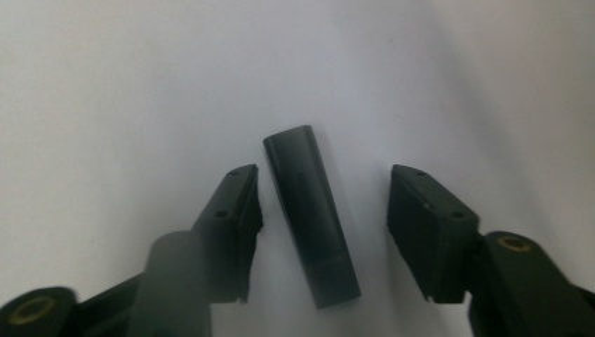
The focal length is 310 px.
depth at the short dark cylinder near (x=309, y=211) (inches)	4.1
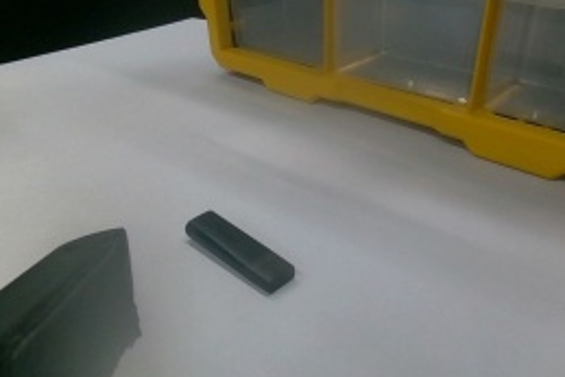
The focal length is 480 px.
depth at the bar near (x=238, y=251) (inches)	8.5
